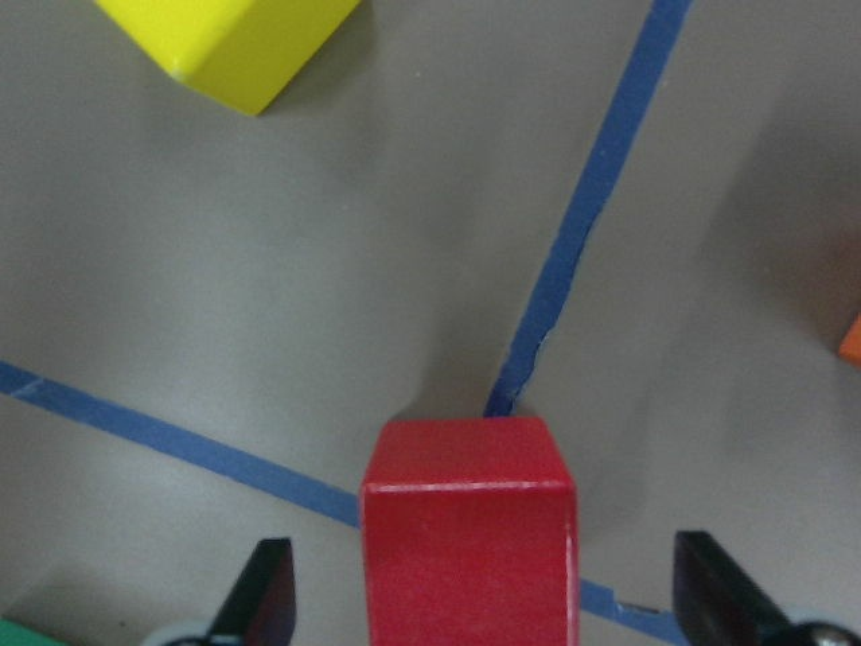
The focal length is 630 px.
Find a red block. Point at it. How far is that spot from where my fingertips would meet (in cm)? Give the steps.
Where the fingertips would meet: pixel (479, 548), depth ≈ 16.0 cm
Red block: pixel (471, 505), depth ≈ 14.0 cm
Ahead = object depth - fingertip depth = 14.0 - 16.0 = -2.0 cm
Right of the fingertips ≈ -0.3 cm
Down from the fingertips ≈ -1.7 cm
Distance = √(ahead² + right² + down²) = √((-2.0)² + (-0.3)² + (-1.7)²) = 2.6 cm
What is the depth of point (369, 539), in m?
0.143
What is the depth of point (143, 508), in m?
0.198
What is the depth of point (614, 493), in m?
0.189
